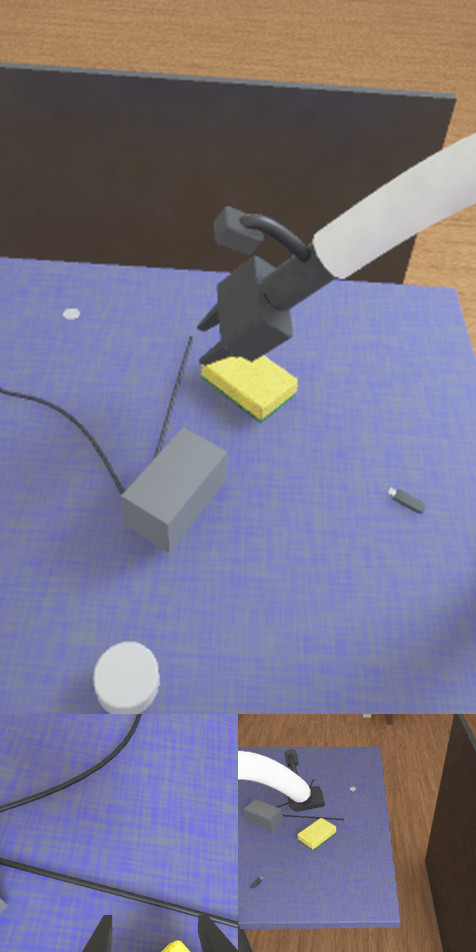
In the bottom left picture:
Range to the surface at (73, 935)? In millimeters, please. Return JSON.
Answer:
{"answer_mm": 241}
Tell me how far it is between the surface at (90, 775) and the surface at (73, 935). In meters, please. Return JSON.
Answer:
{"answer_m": 0.140}
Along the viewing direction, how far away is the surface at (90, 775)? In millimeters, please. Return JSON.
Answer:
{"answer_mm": 297}
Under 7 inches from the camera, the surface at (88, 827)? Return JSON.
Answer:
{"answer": false}
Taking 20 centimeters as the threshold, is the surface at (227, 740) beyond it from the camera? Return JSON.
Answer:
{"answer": true}
